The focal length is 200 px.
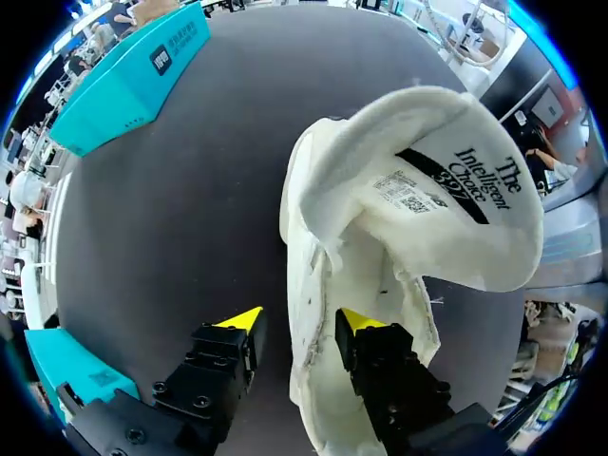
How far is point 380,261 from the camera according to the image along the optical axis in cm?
18.0

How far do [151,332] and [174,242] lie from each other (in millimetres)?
118

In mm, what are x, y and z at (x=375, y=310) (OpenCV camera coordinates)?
(67, 70, 165)

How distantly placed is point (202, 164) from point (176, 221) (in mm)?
74

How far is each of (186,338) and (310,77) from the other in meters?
0.39

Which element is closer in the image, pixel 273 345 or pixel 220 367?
pixel 220 367

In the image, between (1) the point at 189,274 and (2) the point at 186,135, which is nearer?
(1) the point at 189,274

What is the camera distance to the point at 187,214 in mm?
196

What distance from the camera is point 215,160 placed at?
8.25 inches

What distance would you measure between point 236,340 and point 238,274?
111mm

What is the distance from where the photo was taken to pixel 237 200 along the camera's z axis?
0.653ft

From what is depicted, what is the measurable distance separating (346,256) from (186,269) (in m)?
0.16

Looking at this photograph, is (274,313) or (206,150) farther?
(206,150)

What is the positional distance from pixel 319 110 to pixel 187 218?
0.679 feet

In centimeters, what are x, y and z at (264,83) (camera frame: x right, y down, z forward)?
(-5.7, -22.6, 23.8)

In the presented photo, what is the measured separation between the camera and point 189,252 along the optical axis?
18.8 centimetres

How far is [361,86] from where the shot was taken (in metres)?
0.24

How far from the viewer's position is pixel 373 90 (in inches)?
9.30

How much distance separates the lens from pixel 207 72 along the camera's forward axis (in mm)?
251

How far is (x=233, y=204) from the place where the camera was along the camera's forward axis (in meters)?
0.20

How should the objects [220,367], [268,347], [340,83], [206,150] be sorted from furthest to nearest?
[340,83] > [206,150] > [268,347] > [220,367]

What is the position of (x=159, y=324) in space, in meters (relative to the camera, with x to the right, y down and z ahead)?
(-0.165, 0.106, 0.170)

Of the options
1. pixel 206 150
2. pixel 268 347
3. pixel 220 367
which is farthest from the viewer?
pixel 206 150
